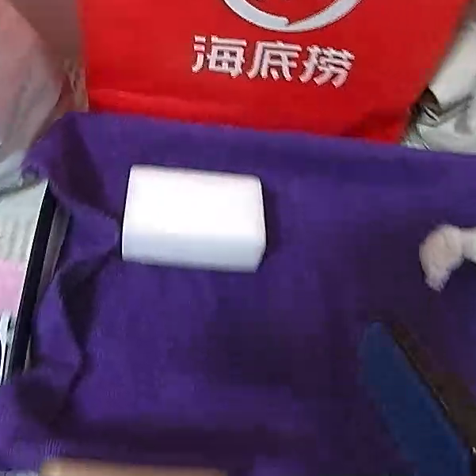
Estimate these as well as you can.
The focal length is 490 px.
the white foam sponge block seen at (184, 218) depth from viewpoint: 10.7 inches
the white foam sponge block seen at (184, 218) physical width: 2.2 inches
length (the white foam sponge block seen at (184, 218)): 3.1 inches
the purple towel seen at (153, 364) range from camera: 9.8 inches
